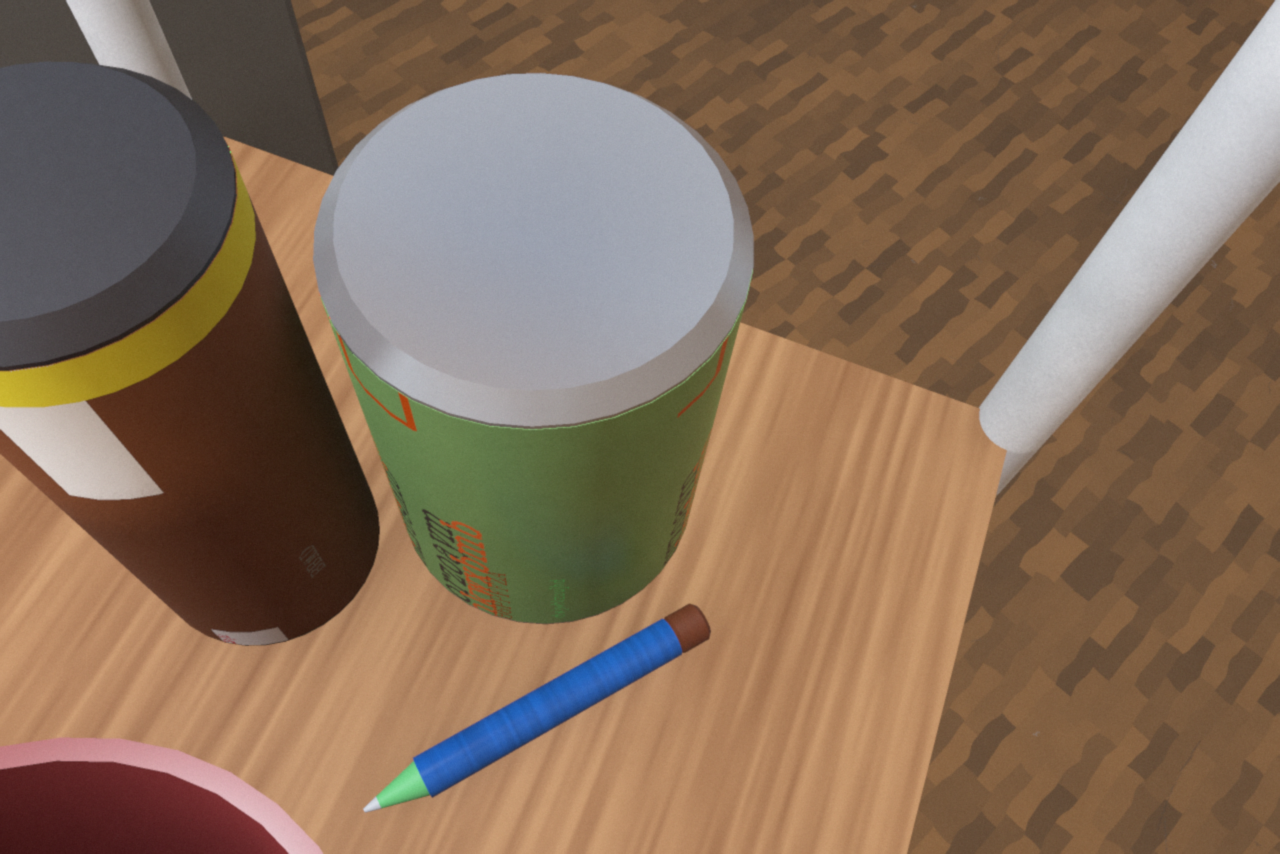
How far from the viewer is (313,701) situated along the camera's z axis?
0.240 m

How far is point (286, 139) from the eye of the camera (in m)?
0.522

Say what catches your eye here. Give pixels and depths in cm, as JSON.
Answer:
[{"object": "pen", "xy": [546, 707], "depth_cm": 23.3}]

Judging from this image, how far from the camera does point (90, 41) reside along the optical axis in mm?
284

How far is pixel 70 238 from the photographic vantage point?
0.135m

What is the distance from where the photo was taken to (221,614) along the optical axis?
0.720 feet

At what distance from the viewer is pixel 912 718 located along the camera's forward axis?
24.6cm

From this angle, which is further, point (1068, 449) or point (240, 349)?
point (1068, 449)

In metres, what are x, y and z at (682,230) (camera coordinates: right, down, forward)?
(0.007, -0.033, 0.172)

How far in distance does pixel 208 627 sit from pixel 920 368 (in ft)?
1.694

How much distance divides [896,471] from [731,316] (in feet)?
0.411

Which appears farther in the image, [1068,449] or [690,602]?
[1068,449]

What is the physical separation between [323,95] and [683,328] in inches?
25.88

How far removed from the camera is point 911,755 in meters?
0.242

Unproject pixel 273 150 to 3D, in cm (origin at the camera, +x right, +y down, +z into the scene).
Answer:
(-18.5, -13.9, 51.9)

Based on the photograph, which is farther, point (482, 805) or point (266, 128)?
point (266, 128)

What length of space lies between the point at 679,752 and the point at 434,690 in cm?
5.9

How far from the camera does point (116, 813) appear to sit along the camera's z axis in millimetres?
157
